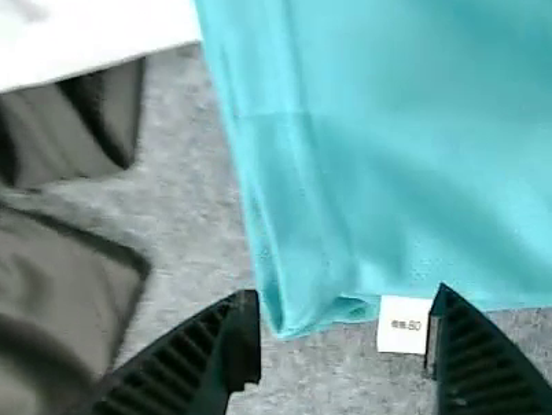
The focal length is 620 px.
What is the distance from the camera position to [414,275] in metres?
0.17

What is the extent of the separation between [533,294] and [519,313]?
23 millimetres

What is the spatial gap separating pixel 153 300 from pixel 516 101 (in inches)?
4.88

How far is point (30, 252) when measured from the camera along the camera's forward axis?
19.0 cm

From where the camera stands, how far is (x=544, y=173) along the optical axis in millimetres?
166

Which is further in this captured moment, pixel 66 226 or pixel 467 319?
pixel 66 226

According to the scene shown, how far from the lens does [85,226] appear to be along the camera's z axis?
197 mm

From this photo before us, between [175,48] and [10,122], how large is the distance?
5.2cm

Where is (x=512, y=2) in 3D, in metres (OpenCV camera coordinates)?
(0.061, -0.053, 0.162)

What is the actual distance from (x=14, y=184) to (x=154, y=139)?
0.04 m

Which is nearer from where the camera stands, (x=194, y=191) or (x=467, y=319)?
(x=467, y=319)

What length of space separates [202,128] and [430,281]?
79mm

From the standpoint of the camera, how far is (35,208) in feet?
0.64

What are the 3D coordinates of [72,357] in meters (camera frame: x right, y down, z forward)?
(-0.064, 0.047, 0.198)

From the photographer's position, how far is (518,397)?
9.2cm

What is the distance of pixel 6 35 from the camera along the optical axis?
6.68 inches

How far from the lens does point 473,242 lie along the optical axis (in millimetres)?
167

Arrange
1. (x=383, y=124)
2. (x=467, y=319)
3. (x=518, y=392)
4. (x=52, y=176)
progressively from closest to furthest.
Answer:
(x=518, y=392) → (x=467, y=319) → (x=383, y=124) → (x=52, y=176)

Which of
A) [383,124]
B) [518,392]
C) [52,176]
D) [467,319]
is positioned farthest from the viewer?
[52,176]

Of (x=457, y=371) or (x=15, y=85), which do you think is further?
(x=15, y=85)

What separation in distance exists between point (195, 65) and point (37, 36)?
1.69 inches

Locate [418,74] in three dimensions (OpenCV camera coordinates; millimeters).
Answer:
(36, -34, 158)

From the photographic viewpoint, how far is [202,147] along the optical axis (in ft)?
0.61
